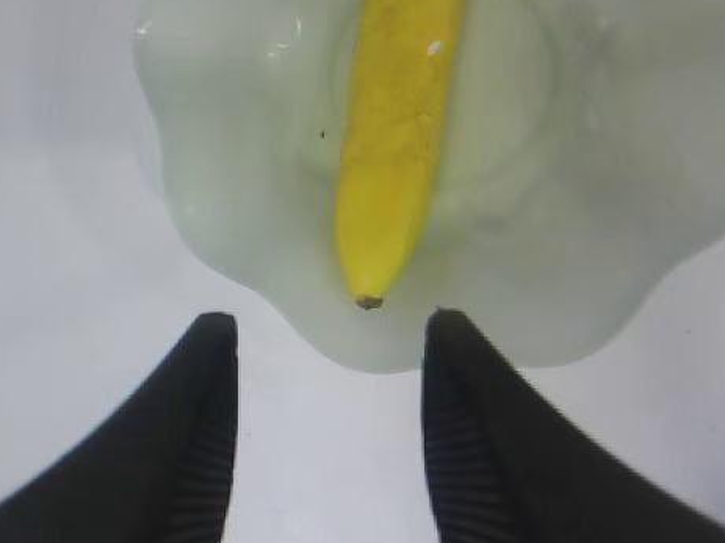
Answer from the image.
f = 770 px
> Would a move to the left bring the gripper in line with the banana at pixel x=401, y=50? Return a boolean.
false
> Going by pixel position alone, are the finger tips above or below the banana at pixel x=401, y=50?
below
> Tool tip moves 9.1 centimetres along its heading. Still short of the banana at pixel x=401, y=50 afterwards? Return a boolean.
true
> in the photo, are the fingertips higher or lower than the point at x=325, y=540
higher
